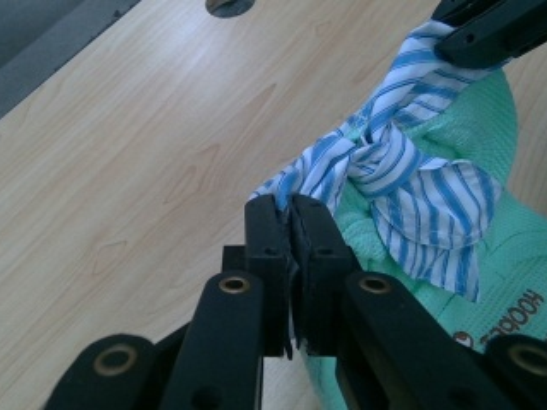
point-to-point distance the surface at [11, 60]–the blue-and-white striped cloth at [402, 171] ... 134.5 cm
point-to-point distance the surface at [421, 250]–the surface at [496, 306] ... 9.9 cm
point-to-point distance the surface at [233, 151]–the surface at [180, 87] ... 8.1 cm
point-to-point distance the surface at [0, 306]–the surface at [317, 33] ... 31.8 cm
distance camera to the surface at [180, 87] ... 30.2 cm
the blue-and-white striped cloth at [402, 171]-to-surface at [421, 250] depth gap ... 2.6 cm
